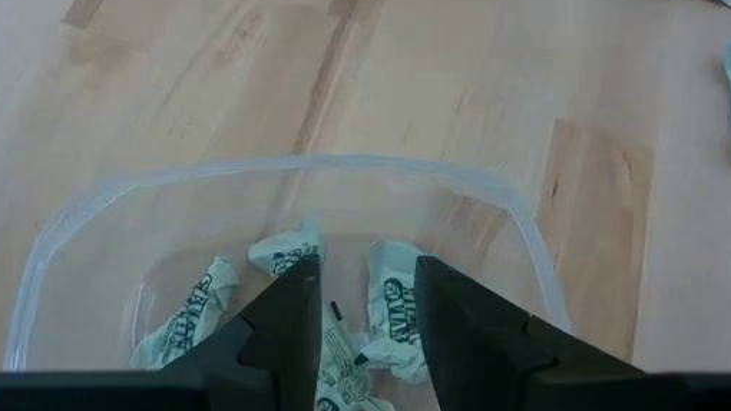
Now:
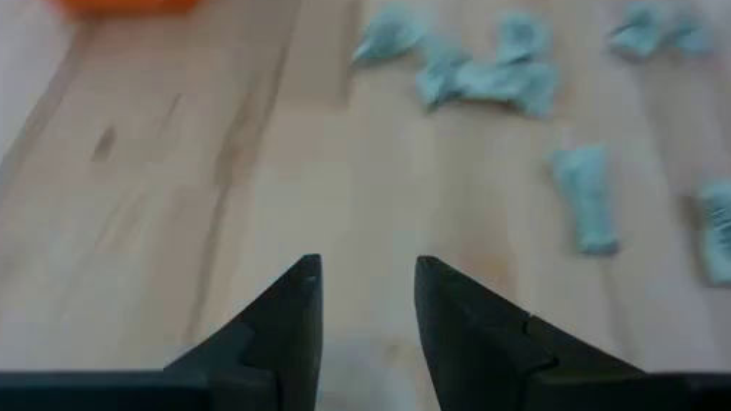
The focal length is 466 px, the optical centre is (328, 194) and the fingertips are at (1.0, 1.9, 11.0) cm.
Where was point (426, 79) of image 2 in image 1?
out of view
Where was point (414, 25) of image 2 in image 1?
out of view
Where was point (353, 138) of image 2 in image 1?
out of view
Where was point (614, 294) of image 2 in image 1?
out of view
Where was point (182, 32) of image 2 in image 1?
out of view
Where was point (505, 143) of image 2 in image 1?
[676, 26]
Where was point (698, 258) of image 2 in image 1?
out of view
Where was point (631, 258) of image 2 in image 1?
out of view
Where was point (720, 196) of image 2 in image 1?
out of view
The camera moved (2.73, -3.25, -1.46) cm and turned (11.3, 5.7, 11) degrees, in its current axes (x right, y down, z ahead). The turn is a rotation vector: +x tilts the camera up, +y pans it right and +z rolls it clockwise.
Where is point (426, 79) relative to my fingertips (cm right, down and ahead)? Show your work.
Same point in image 1: out of view, so can't triangulate
Depth by eye ≈ 27.1 cm
Right of the camera = (x - centre x) · depth / focal length = (426 - 328) · 27.1 / 466 = 5.7 cm
Down from the camera = (y - centre y) · depth / focal length = (79 - 194) · 27.1 / 466 = -6.7 cm
Offset = (right, down, depth) - fingertips = (5.7, -6.7, 27.1) - (1.0, 1.9, 11.0) = (4.7, -8.6, 16.1) cm
Between the fingers? no
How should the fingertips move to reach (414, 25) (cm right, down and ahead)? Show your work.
Same point in image 1: out of view, so can't triangulate
Depth by eye ≈ 29.5 cm
Right of the camera = (x - centre x) · depth / focal length = (414 - 328) · 29.5 / 466 = 5.4 cm
Down from the camera = (y - centre y) · depth / focal length = (25 - 194) · 29.5 / 466 = -10.7 cm
Offset = (right, down, depth) - fingertips = (5.4, -10.7, 29.5) - (1.0, 1.9, 11.0) = (4.4, -12.6, 18.5) cm
Between the fingers? no
